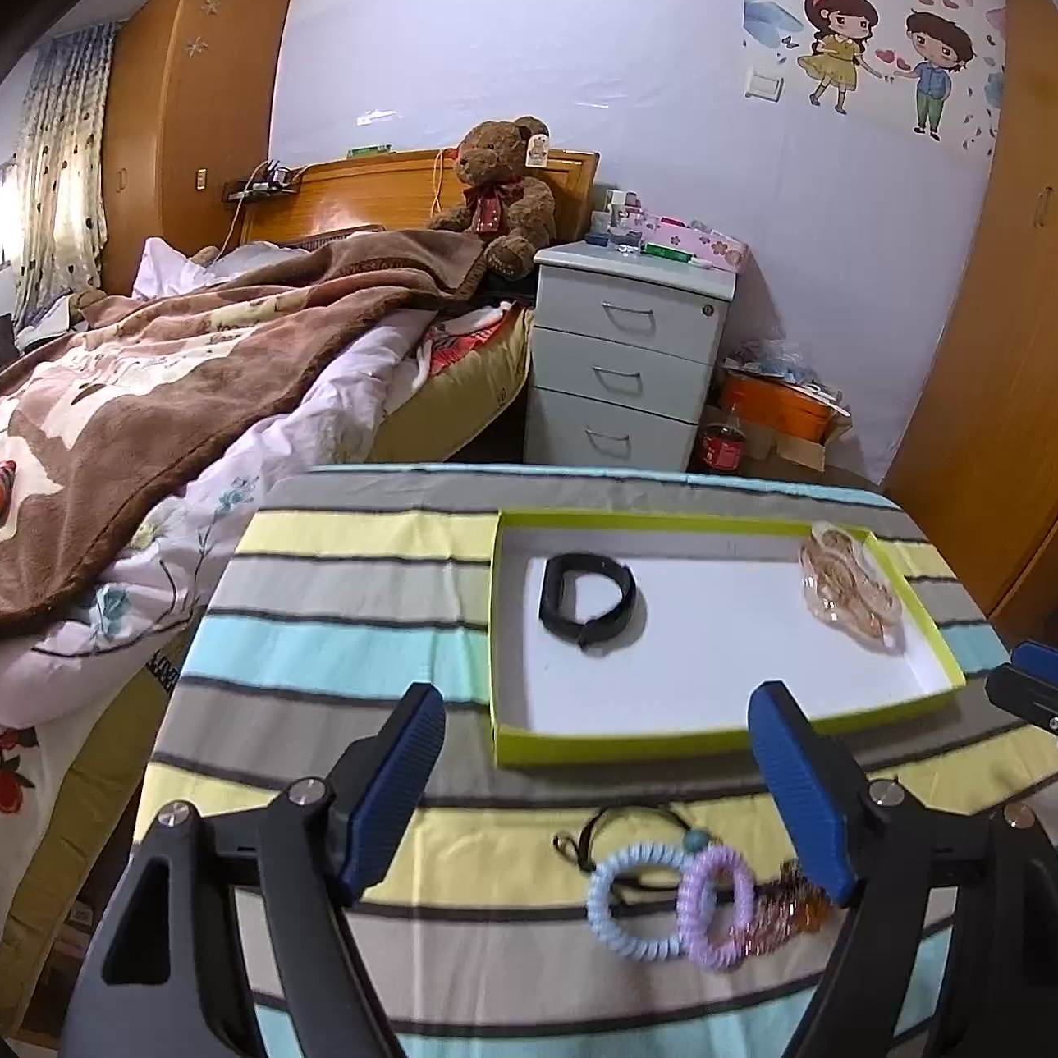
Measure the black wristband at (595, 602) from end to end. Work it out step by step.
True size ~ 5.1 cm
Edge pixels: (542, 594), (632, 608)
Size in pixels = sqrt((632 - 542)**2 + (608 - 594)**2) = 91 px
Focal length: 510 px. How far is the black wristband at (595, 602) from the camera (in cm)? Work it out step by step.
Distance = focal length * true size / size in pixels = 510 * 5.1 / 91 = 28.6 cm
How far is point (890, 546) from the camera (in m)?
0.40
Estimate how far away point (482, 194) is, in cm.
96.8
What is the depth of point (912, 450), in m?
1.20
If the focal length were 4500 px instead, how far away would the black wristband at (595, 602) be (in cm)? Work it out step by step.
Distance = focal length * true size / size in pixels = 4500 * 5.1 / 91 = 252.2 cm
